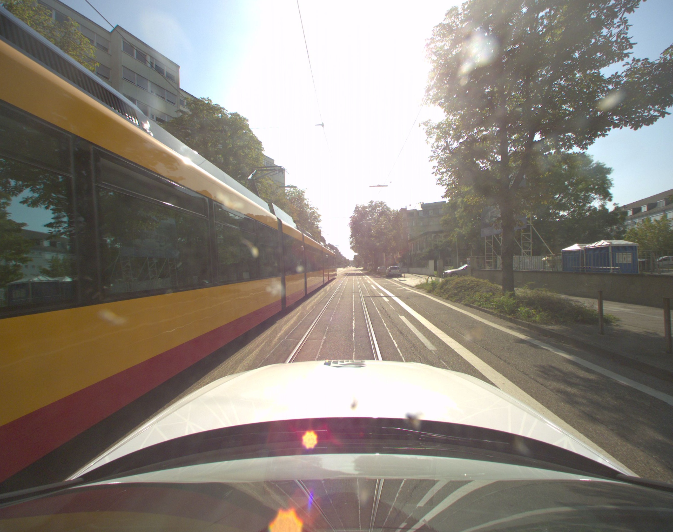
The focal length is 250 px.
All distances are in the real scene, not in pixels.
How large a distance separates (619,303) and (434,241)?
43442 millimetres

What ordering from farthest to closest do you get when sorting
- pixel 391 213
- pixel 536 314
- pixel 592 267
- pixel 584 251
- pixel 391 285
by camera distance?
pixel 391 213 > pixel 391 285 > pixel 584 251 > pixel 592 267 > pixel 536 314

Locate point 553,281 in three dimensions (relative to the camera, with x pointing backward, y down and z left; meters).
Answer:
(-11.72, 0.79, -9.90)

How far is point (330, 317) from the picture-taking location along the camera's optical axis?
7.38 meters

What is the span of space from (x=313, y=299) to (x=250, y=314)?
252 inches

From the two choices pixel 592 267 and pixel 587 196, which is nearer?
pixel 592 267

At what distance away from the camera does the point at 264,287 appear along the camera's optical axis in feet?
19.3

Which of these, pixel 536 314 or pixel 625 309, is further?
pixel 625 309

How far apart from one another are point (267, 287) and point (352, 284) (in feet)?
45.7

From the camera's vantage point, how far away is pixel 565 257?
1251 cm

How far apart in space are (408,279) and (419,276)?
10.2ft

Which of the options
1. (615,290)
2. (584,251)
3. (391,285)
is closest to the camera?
(615,290)

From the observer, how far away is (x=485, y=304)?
8856mm

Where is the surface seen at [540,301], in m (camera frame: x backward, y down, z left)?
(-7.16, 1.05, -5.68)

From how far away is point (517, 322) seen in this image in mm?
6797

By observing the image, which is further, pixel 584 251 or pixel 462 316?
pixel 584 251

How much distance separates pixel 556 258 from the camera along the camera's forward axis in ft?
42.6

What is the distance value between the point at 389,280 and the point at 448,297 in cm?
1491

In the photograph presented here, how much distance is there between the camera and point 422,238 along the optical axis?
5601cm

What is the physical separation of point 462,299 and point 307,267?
6.80m

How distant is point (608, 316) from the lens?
6359 mm

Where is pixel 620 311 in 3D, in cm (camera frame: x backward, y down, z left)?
(-724, 134, -803)

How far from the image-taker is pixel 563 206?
2473 centimetres
